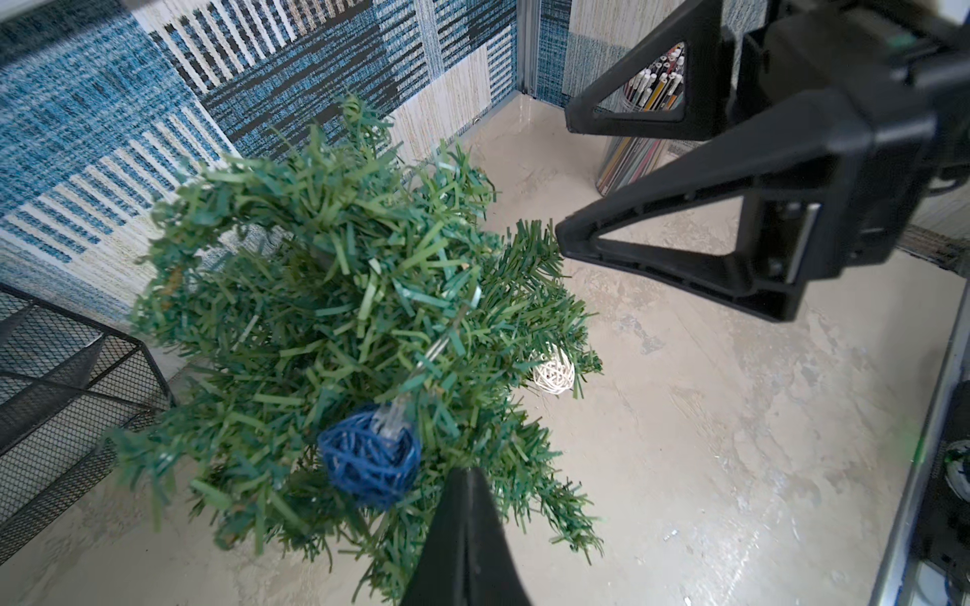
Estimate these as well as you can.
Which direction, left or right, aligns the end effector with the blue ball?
Left, I think.

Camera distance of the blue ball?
The depth is 10 centimetres.

